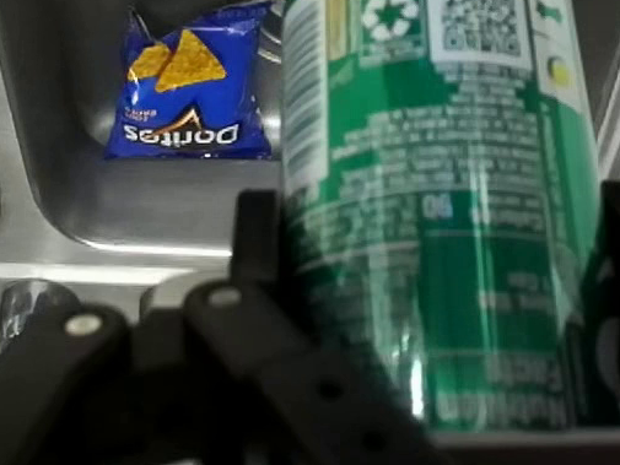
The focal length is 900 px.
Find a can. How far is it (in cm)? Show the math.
Pixel: (441, 173)
Opposite edges: (283, 180), (597, 174)
Apparent span = sqrt((597 - 283)^2 + (180 - 174)^2) = 314 px
Physical span ≈ 5.2 cm
Distance from the camera = focal length * physical span / apparent span = 900 * 5.2 / 314 = 14.9 cm
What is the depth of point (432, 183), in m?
0.136
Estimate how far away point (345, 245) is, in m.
0.138
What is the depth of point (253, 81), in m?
0.615
